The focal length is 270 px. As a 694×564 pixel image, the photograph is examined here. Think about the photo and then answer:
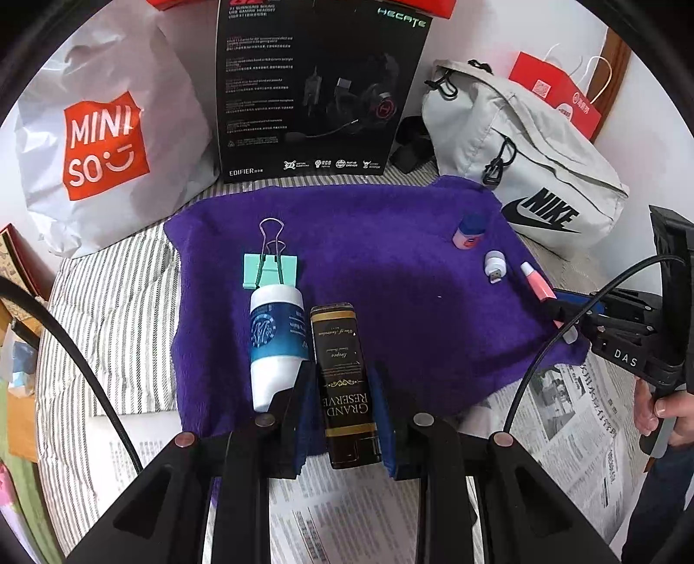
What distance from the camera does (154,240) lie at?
217 millimetres

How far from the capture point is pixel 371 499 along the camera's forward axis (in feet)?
0.45

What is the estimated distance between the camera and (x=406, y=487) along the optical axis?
143 mm

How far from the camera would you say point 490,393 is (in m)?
0.18

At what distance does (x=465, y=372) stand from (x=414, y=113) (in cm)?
38.7

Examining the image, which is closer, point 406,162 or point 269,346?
point 269,346

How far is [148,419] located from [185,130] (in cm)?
24.3

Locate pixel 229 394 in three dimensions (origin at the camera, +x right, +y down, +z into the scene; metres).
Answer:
(-0.068, 0.055, 0.143)

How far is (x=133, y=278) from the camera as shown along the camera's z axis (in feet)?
0.63

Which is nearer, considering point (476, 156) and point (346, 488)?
point (346, 488)

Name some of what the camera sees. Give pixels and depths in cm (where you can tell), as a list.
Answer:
- mint binder clip (271, 271): 19.7 cm
- purple towel (389, 282): 22.5 cm
- black headset box (313, 91): 20.7 cm
- white Miniso bag (104, 142)
- white bottle (275, 342): 14.4 cm
- grey Nike bag (529, 157): 23.5 cm

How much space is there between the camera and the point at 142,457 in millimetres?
118

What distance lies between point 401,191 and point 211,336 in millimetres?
222

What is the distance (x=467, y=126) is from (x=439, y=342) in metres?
0.26

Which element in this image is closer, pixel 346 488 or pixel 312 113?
pixel 346 488

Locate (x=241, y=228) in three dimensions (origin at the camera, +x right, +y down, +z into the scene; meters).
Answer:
(-0.088, -0.064, 0.215)

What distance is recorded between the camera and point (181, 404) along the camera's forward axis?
0.12 meters

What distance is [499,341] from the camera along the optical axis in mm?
211
